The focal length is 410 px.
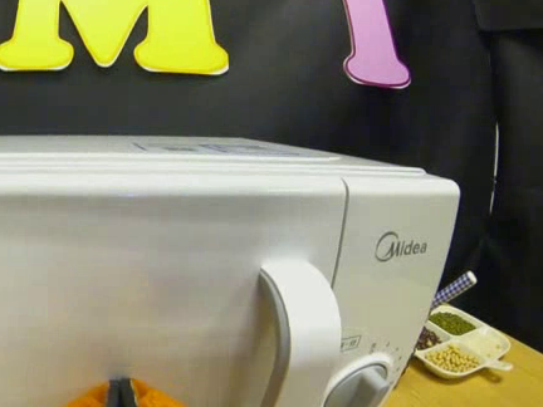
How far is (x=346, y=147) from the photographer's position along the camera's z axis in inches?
26.74

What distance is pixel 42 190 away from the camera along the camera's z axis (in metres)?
0.098

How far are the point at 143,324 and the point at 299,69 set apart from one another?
57.7 centimetres

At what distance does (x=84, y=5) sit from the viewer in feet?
1.509

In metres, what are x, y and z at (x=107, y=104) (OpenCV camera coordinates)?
(-0.217, -0.156, 0.500)

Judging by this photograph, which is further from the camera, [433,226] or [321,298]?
[433,226]

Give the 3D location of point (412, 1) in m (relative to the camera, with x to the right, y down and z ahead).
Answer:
(0.354, -0.470, 0.738)

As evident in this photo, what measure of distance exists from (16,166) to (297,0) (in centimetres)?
64.8

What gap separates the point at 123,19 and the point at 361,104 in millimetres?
422

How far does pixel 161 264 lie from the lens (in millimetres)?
119

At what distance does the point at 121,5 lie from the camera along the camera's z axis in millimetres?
487

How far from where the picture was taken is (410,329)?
185 millimetres

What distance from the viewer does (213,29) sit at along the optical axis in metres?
0.558

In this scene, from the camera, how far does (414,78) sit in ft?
2.442

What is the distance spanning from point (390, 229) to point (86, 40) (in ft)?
1.660

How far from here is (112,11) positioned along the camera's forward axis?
482 millimetres

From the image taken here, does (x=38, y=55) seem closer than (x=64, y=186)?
No

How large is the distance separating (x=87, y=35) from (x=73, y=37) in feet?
0.065

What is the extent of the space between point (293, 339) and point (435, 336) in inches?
16.63

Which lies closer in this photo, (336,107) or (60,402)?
(60,402)

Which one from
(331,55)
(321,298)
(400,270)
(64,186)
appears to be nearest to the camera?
(64,186)

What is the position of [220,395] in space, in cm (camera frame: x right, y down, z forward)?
(-1.4, 8.6, 14.3)

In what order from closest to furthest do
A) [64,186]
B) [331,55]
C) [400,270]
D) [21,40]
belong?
[64,186] → [400,270] → [21,40] → [331,55]
